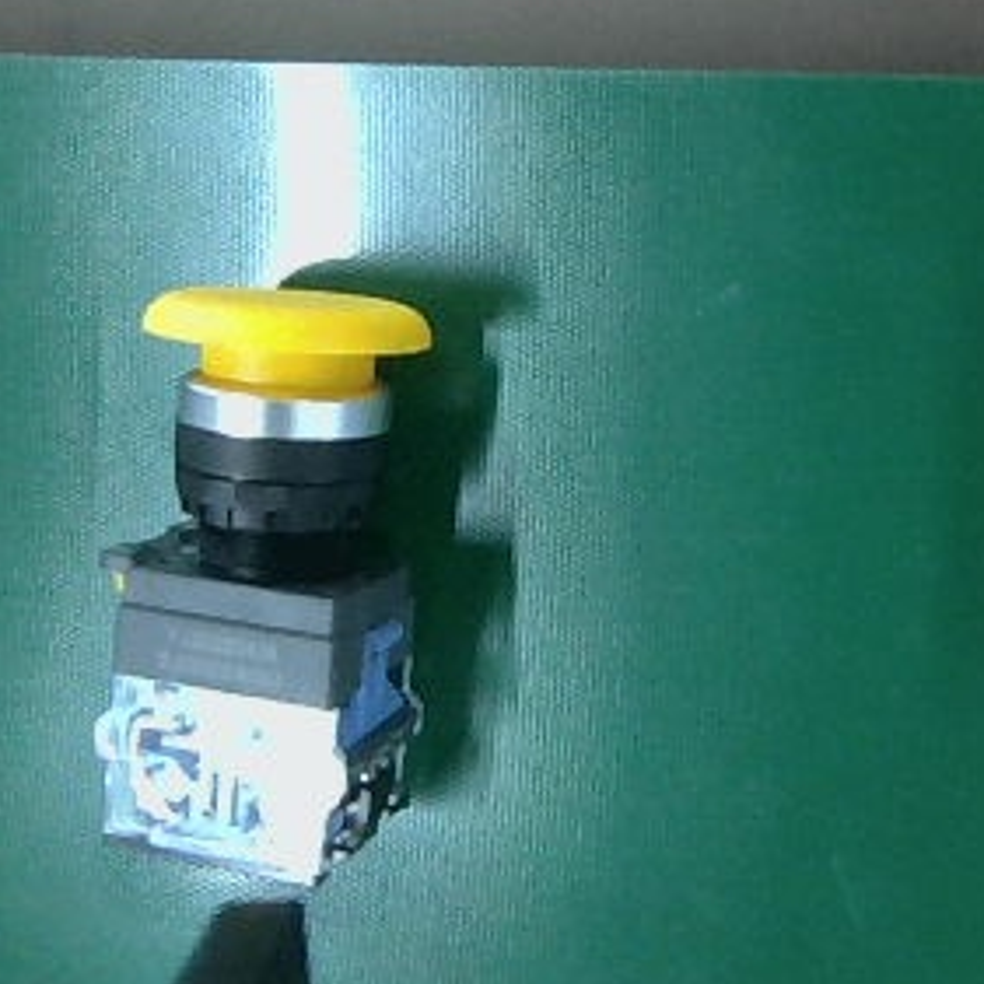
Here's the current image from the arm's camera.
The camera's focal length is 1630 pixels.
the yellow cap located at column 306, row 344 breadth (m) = 0.016
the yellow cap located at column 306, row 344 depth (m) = 0.228
